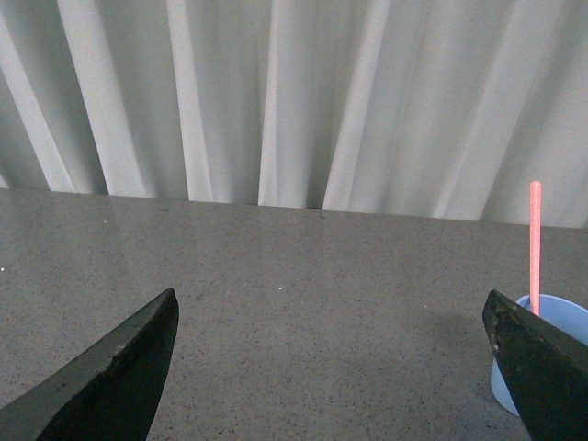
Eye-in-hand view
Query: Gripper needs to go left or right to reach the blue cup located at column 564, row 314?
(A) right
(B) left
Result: A
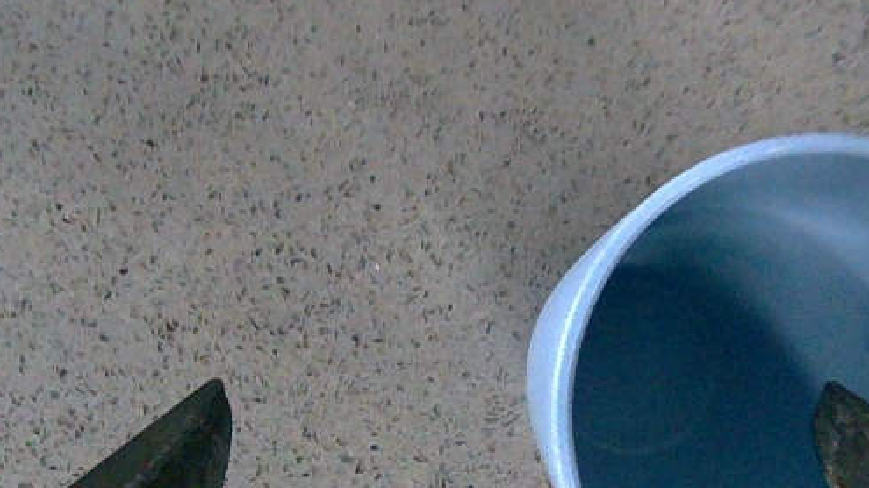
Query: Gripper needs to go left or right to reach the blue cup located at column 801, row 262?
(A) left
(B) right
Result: B
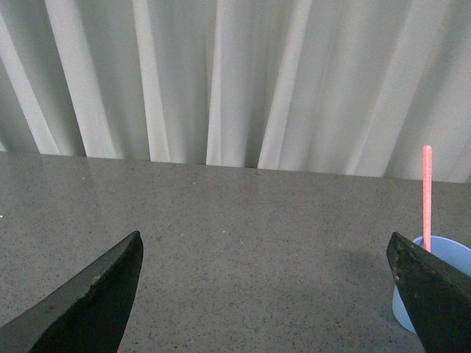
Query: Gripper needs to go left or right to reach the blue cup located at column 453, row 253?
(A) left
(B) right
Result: B
